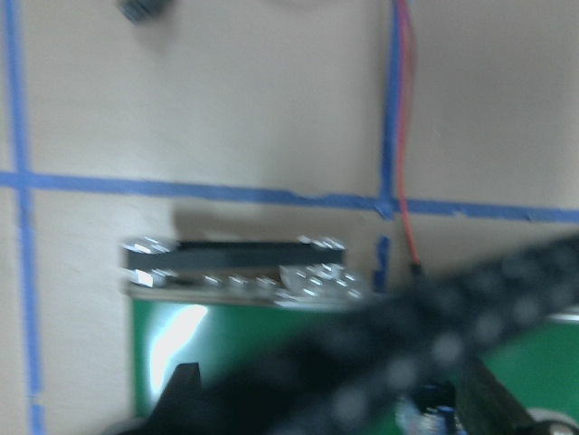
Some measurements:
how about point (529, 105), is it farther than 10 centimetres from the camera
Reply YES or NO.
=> YES
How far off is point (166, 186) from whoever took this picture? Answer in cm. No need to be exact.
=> Roughly 28 centimetres from the viewpoint.
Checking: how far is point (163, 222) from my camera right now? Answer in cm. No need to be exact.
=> About 28 centimetres from the camera.
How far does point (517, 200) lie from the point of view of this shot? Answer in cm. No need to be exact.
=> About 29 centimetres from the camera.
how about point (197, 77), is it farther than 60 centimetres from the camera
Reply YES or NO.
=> NO
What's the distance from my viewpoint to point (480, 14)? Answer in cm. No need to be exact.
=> 27 centimetres.
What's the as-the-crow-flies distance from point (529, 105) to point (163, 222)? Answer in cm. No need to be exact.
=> That's roughly 26 centimetres.
